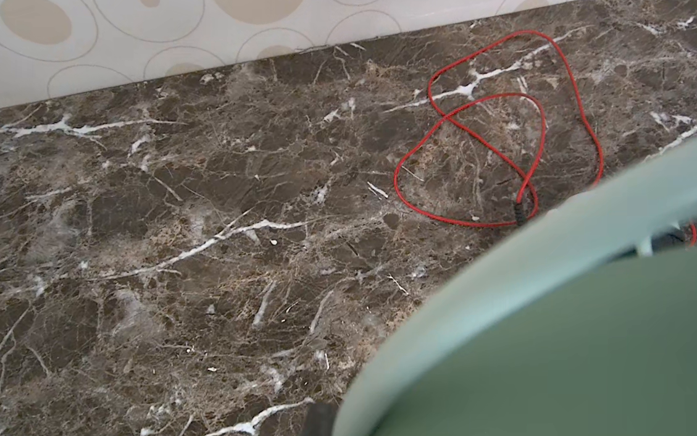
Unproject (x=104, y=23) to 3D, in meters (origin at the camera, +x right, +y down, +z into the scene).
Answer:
(-0.254, -0.190, 0.418)

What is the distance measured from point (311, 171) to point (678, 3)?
517 millimetres

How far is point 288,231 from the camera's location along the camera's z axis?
42.4 cm

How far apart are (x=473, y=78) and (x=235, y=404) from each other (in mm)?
410

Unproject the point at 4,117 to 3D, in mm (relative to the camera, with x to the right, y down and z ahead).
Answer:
(-398, -110, 471)

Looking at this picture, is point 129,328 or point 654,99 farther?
point 654,99

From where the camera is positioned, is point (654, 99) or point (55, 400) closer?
point (55, 400)

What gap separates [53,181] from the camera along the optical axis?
44.5 cm

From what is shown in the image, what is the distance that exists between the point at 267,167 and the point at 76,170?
0.683ft

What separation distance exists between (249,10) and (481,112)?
0.923 feet

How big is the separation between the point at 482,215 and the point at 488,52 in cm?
20.2

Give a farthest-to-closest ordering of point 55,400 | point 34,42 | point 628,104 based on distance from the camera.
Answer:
point 628,104 → point 34,42 → point 55,400

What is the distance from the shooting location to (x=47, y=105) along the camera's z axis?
47.6 cm

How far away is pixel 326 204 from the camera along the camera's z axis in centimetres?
43.4

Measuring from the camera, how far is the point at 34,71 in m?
0.451

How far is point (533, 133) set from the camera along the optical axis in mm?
460

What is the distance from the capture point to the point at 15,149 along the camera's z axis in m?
0.458

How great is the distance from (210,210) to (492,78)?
352mm

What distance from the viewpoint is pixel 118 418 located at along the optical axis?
0.370 meters

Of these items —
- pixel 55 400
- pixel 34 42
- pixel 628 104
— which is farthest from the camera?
pixel 628 104

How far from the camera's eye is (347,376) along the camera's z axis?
0.379m

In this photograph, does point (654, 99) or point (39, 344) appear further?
point (654, 99)

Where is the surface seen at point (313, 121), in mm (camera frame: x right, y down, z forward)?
(-40, -104, 467)
